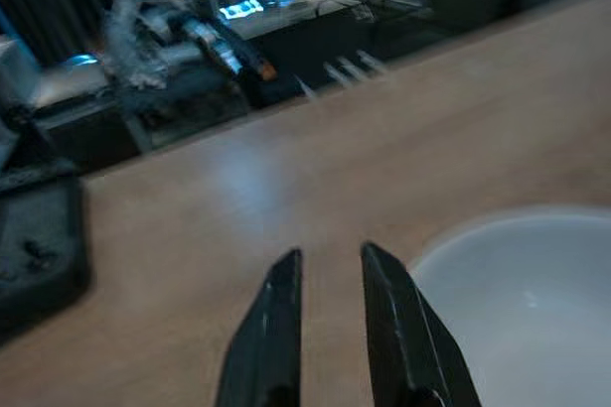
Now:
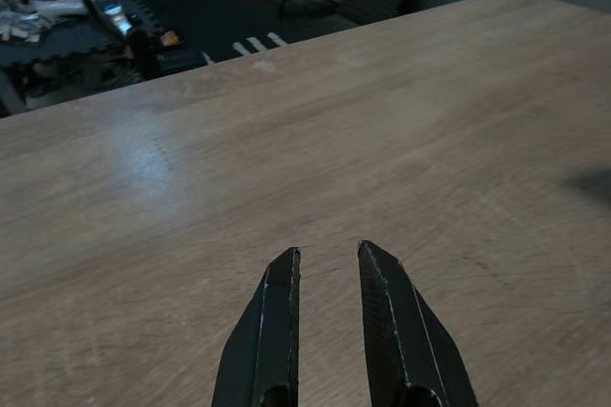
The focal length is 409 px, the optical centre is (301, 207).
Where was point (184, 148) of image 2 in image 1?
[323, 170]
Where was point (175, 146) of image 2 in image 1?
[315, 169]
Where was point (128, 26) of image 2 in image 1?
[239, 66]
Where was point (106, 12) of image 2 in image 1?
[220, 56]
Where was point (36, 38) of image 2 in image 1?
[164, 85]
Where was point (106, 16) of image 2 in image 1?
[220, 59]
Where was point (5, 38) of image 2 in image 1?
[140, 88]
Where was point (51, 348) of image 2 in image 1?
hidden
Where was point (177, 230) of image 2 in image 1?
[331, 245]
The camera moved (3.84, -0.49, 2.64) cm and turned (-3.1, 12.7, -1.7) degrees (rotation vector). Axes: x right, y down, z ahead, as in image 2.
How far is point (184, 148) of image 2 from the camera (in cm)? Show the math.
In image 1: (323, 170)
Lens distortion: small
Without the rotation = (323, 170) rotated by (3.1, -12.7, 1.7) degrees = (233, 146)
Parallax in x = 233 - 184 = 49 px
Pixels from centre = 233 - 301 = -68 px
Depth = (focal length * move right - pixels from centre * move ahead) / parallax = (409 * 3.84 - (-68) * 2.64) / 49 = (1570.56 - (-179.52)) / 49 = 1750.08 / 49 = 35.7 cm
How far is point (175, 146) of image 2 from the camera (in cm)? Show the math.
In image 1: (315, 169)
Lens distortion: small
Without the rotation = (315, 169) rotated by (3.1, -12.7, 1.7) degrees = (225, 145)
Parallax in x = 225 - 175 = 50 px
Pixels from centre = 225 - 301 = -76 px
Depth = (focal length * move right - pixels from centre * move ahead) / parallax = (409 * 3.84 - (-76) * 2.64) / 50 = (1570.56 - (-200.64)) / 50 = 1771.2 / 50 = 35.4 cm
